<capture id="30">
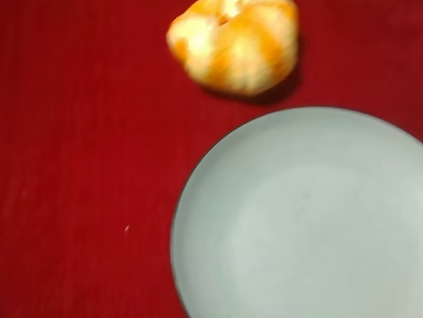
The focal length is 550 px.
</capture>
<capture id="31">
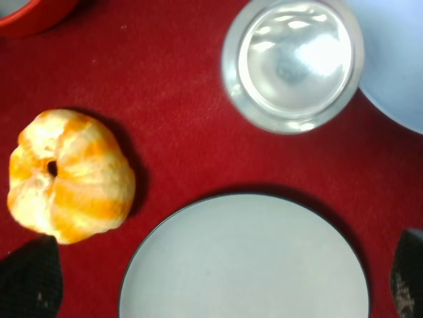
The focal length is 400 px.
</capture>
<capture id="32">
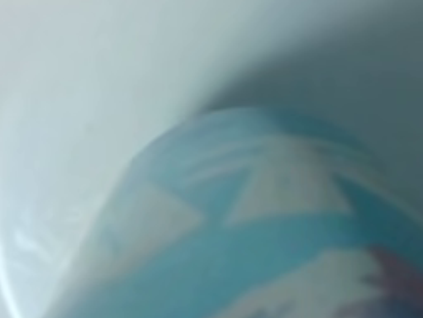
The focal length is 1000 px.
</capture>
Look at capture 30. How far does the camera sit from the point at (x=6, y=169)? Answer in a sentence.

From where the picture was taken, the point at (x=6, y=169) is about 42.8 centimetres away.

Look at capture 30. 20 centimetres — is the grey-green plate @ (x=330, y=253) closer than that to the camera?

Nope

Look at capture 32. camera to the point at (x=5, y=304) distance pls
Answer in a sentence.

The point at (x=5, y=304) sits 23.0 centimetres from the camera.

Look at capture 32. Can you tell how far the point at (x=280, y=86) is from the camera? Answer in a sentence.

Seen from the camera, the point at (x=280, y=86) lies at a depth of 22.0 centimetres.

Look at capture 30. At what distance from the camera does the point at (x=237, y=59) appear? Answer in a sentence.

The distance between the lens and the point at (x=237, y=59) is 43.3 centimetres.

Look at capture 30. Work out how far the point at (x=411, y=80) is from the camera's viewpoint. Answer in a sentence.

Looking through the camera, the point at (x=411, y=80) is about 47.8 centimetres away.

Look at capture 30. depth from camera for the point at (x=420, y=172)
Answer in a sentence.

The point at (x=420, y=172) is at a depth of 42.4 centimetres.

